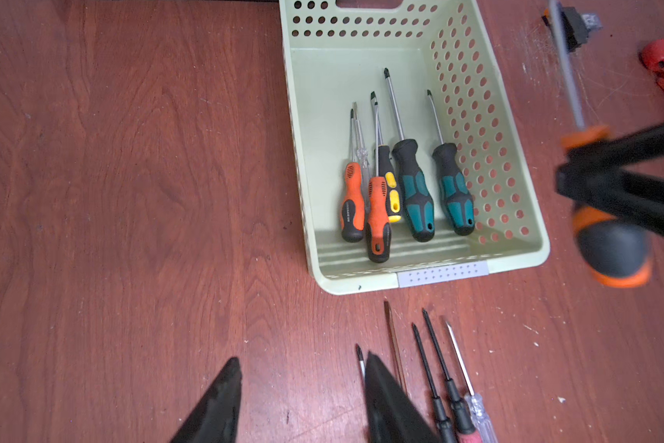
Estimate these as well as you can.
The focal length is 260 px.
In the camera's view, which way, right or left, should the orange-and-black screwdriver @ (613, 250) be pushed to move it away from the gripper?
A: right B: left
A

Nudging the orange-and-black screwdriver @ (613, 250) sideways with fingers on its left side in the camera's view: away from the gripper or toward the gripper?
A: away from the gripper B: toward the gripper
A

